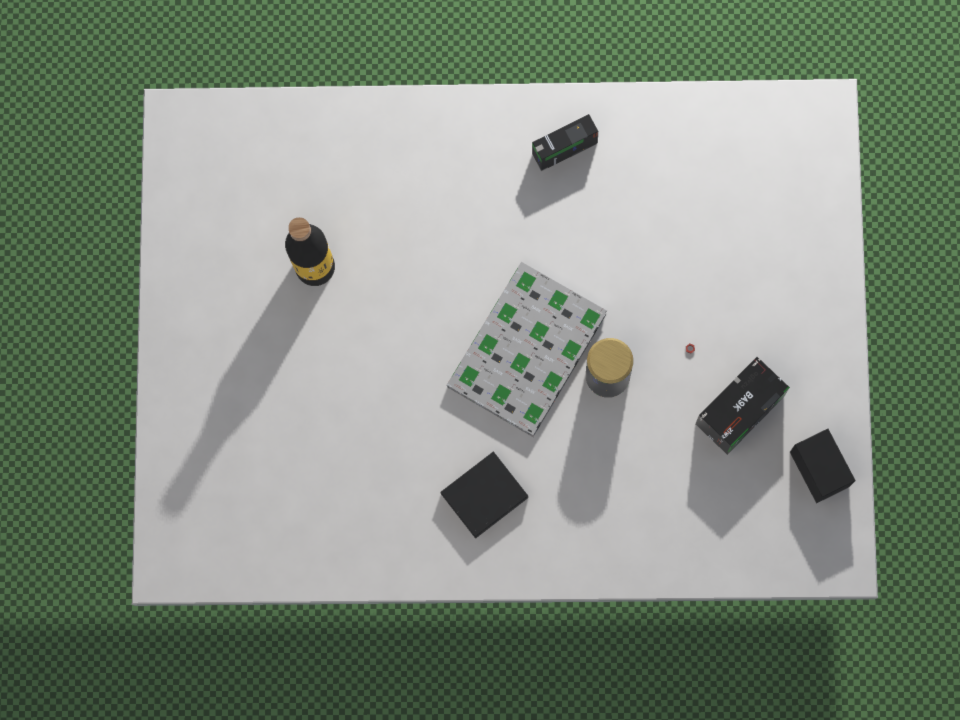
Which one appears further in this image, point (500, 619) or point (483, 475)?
point (500, 619)

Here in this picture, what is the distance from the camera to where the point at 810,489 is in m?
3.271

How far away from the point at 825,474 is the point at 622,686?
38.20 inches

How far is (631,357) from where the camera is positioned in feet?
10.516

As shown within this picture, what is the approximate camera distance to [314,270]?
326.8 centimetres

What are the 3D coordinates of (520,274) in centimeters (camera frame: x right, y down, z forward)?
(6.0, -12.6, 333.5)

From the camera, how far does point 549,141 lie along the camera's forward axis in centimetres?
332.9

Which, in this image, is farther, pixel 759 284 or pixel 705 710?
pixel 705 710

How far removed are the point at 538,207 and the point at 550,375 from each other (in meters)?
0.261

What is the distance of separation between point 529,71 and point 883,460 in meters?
0.987

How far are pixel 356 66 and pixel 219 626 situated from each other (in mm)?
1088

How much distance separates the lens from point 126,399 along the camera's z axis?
418.1 cm

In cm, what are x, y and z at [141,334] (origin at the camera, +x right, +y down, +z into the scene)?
(-50.3, -3.8, 335.4)

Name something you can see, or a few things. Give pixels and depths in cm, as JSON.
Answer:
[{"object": "box", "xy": [484, 494], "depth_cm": 326.9}]

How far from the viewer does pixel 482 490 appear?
3270 millimetres

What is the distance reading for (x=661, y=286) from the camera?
3.348 m

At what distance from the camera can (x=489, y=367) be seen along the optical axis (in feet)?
10.856

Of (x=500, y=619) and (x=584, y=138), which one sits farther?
(x=500, y=619)
